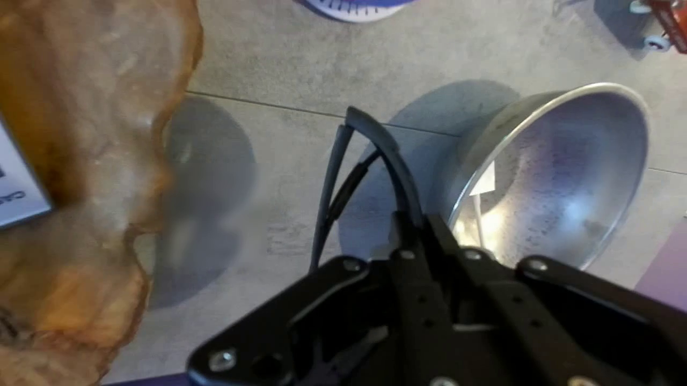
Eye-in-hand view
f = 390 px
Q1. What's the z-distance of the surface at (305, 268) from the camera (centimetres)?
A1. 31.0 cm

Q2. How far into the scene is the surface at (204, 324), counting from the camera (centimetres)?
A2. 29.6 cm

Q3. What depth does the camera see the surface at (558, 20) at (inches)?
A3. 11.7 in

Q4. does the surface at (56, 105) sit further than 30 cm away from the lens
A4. no

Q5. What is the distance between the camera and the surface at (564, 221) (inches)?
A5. 13.6 in

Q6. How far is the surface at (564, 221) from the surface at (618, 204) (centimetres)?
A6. 4.2 cm

